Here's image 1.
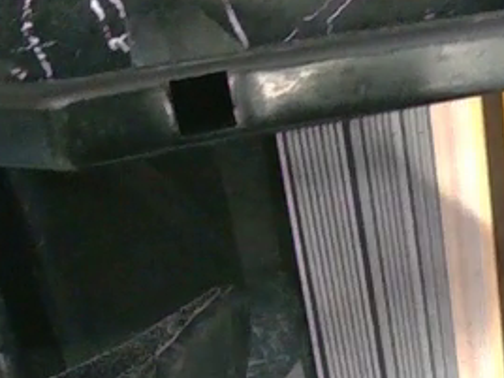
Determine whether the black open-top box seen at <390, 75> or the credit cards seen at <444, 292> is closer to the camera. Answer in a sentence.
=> In the depth comparison of the black open-top box seen at <390, 75> and the credit cards seen at <444, 292>, the closer one is the black open-top box.
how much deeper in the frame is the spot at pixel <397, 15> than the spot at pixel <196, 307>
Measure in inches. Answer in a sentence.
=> In this image, the spot at pixel <397, 15> is behind the spot at pixel <196, 307> by roughly 1.8 inches.
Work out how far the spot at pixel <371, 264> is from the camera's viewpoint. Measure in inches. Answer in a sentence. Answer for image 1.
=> Seen from the camera, the spot at pixel <371, 264> lies at a depth of 6.0 inches.
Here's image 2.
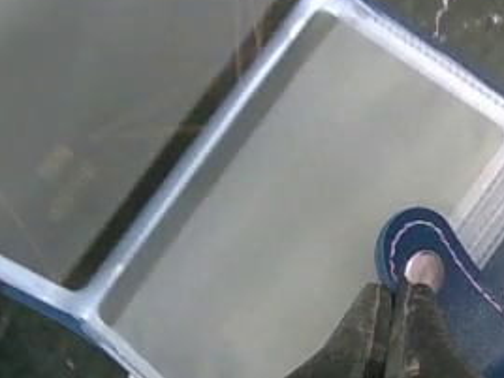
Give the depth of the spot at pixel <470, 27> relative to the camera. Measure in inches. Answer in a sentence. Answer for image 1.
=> From the look of it, the spot at pixel <470, 27> is 4.1 inches from the camera.
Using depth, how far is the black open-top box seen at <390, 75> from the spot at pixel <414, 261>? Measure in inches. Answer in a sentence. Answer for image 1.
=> The straight-line distance between the black open-top box seen at <390, 75> and the spot at pixel <414, 261> is 2.2 inches.
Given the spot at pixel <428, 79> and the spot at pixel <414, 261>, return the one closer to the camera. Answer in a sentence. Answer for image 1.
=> Of the spot at pixel <428, 79> and the spot at pixel <414, 261>, the one in front from the camera's view is the spot at pixel <428, 79>.
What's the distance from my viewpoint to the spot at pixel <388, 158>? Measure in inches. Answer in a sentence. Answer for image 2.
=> The scene depth at the spot at pixel <388, 158> is 6.8 inches.
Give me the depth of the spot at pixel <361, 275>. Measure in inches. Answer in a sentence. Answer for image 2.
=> The spot at pixel <361, 275> lies at roughly 6.7 inches from the camera.
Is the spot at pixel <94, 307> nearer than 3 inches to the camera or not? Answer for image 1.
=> No.
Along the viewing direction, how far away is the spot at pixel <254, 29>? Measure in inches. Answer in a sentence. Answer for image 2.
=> The spot at pixel <254, 29> appears at a camera distance of 7.4 inches.
